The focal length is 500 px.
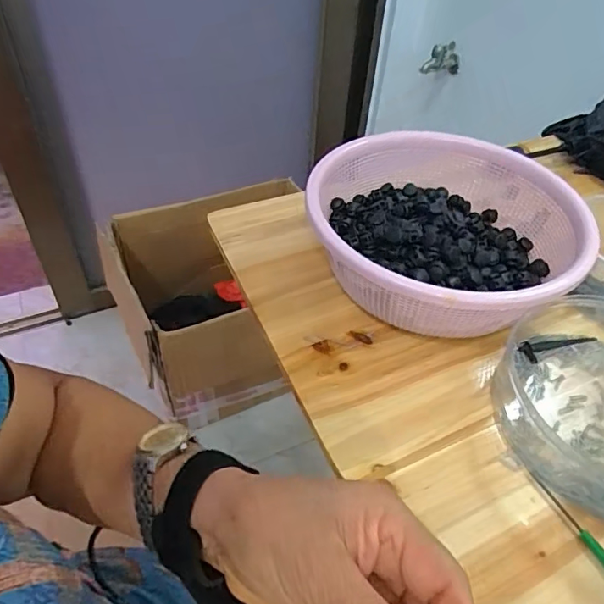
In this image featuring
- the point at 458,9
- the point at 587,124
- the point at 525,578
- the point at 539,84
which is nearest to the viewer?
the point at 525,578

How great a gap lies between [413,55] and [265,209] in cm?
81.9

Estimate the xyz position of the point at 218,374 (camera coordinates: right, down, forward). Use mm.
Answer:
(-183, 155, 1110)

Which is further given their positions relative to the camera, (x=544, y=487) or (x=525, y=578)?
(x=544, y=487)

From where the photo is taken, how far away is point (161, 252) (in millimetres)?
1355

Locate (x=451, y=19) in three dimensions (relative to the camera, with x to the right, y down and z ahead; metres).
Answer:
(0.346, -0.653, 1.111)

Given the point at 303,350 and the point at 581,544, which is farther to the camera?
the point at 303,350

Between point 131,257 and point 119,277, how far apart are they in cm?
12.9

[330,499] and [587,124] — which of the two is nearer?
[330,499]

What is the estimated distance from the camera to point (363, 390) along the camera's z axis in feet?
1.51

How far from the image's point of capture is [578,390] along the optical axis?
46.1cm

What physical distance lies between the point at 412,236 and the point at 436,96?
0.94m

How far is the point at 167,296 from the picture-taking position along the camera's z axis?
1.47 meters

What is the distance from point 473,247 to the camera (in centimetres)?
51.9

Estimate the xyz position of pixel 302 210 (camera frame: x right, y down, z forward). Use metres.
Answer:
(0.001, -0.121, 0.644)

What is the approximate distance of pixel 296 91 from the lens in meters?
1.12

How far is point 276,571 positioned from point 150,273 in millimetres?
1273

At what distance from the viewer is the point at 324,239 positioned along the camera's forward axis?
46.3 cm

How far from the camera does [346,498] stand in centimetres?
22.9

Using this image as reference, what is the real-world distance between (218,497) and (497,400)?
0.30 metres

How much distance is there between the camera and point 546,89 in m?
1.24

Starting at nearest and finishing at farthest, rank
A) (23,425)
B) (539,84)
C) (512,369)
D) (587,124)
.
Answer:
(23,425), (512,369), (587,124), (539,84)

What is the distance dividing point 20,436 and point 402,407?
0.29m
